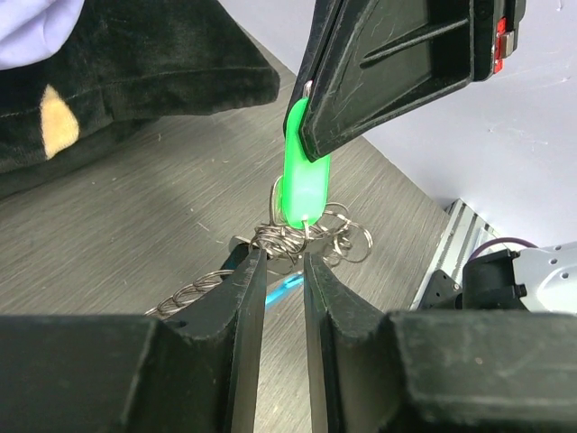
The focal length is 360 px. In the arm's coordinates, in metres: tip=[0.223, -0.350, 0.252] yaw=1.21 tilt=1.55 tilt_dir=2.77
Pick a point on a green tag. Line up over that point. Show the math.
Green tag: pixel (305, 178)
Where the gripper would land: (283, 258)
Error right in the picture ~ -0.008 m (as if seen from straight overhead; perspective puts the point's pixel right of the landing spot)
Error up in the picture ~ 0.012 m
Picture right, in the arm's axes = (cos(yaw), sin(yaw)) = (cos(1.21), sin(1.21)) = (0.353, 0.936)
Picture up, in the arm's axes = (-sin(yaw), cos(yaw)) = (-0.936, 0.353)
Move = error right * picture right + error up * picture up = -0.008 * (0.353, 0.936) + 0.012 * (-0.936, 0.353) = (-0.014, -0.003) m
Target = tip + move = (0.223, -0.350) + (-0.014, -0.003) = (0.209, -0.353) m
Distance to move = sqrt((-0.014)**2 + (-0.003)**2) = 0.014 m
Lined up already (within 0.02 m)? 0.014 < 0.02, so yes
